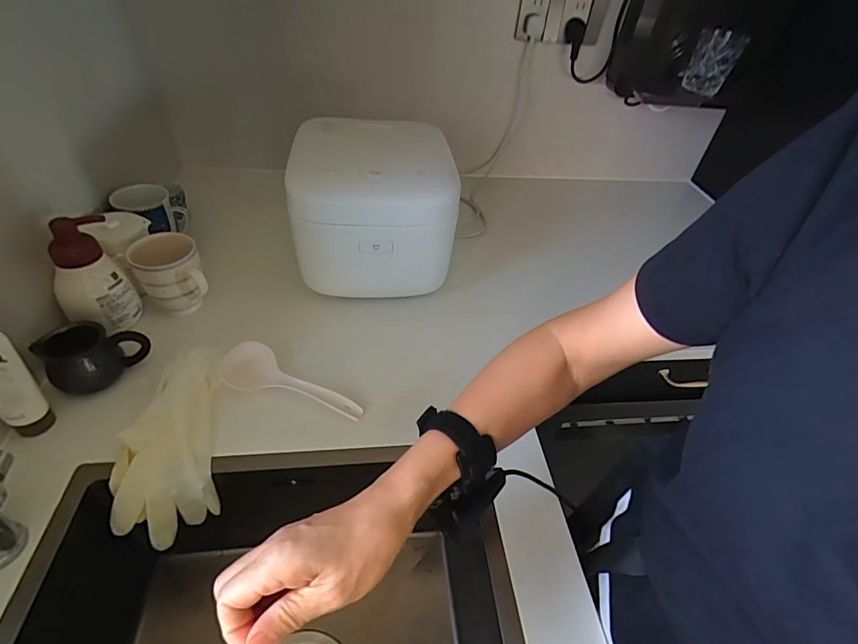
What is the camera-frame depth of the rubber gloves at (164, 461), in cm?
50.7
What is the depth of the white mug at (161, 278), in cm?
61.0
